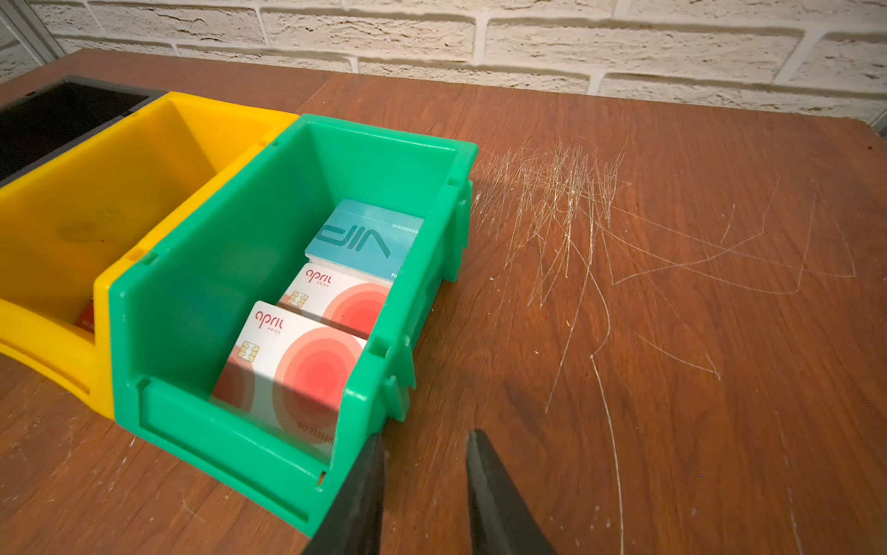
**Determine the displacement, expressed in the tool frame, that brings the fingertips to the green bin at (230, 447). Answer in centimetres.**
7.8 to the left / 3.0 down / 2.2 forward

